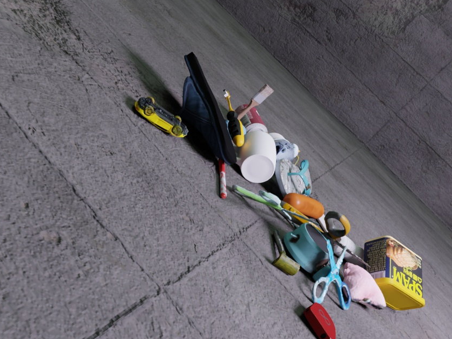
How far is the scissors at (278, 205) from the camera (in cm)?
87.6
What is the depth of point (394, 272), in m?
0.977
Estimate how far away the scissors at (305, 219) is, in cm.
92.6
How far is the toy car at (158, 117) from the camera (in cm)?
87.2
